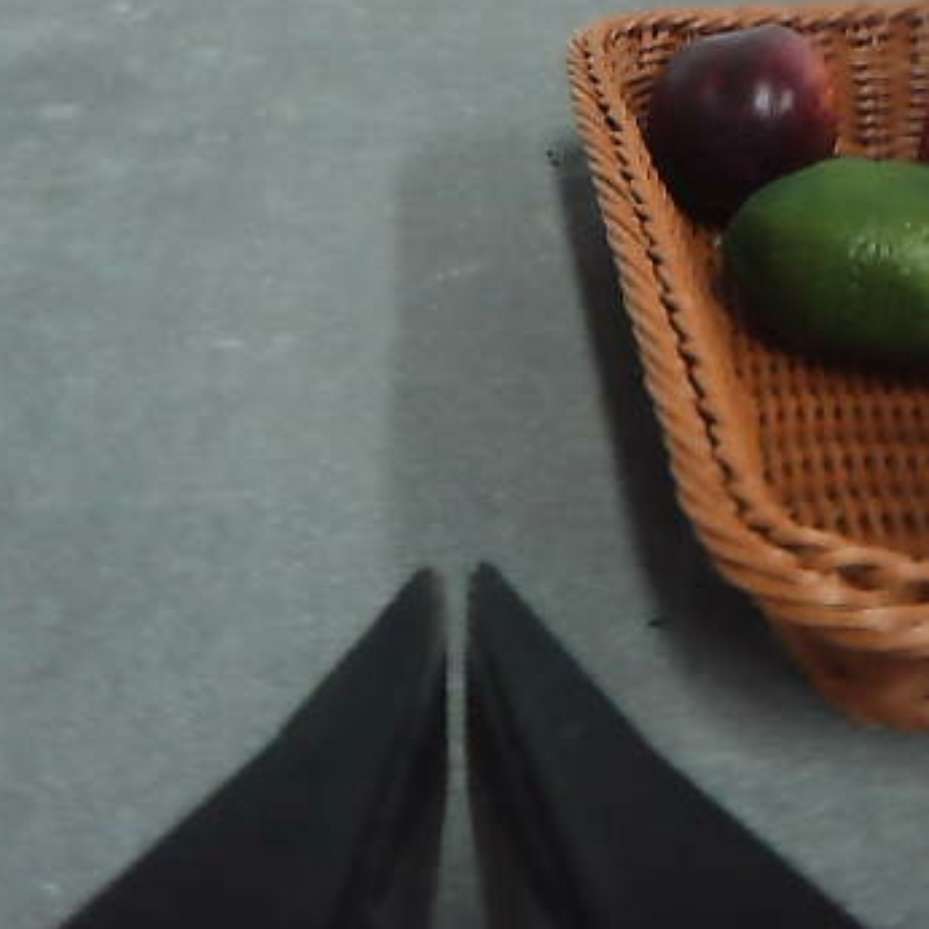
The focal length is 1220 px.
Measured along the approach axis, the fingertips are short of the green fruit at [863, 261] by 19.3 cm.
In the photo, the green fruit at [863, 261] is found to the right of the gripper.
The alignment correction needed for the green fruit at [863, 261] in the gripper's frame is 10.3 cm right and 2.7 cm down.
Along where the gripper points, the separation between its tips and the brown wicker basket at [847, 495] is 15.9 cm.
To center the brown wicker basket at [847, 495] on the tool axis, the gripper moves 9.4 cm right and 7.6 cm down.
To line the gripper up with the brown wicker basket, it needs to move 9.4 cm right.
